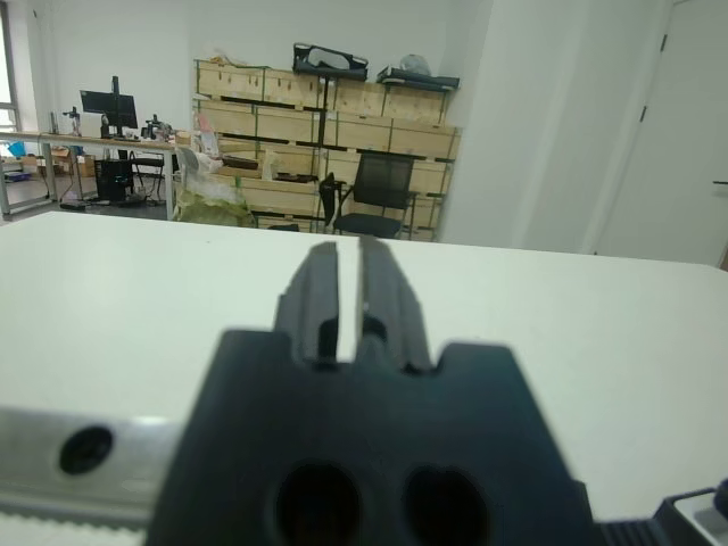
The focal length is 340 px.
Of the office chair at (375, 193) and the spot at pixel (109, 337), the lower depth value goes to the spot at pixel (109, 337).
The spot at pixel (121, 23) has a depth from the camera of 3.06 meters.
Measured from the camera, the spot at pixel (642, 35) sits behind the spot at pixel (118, 383) by 1.96 meters.
The estimated depth of the spot at pixel (198, 200) from the camera is 2.15 meters.
Looking through the camera, the spot at pixel (458, 213) is about 2.62 meters away.
The distance from the camera to the spot at pixel (600, 104) comes out to 2.33 meters.
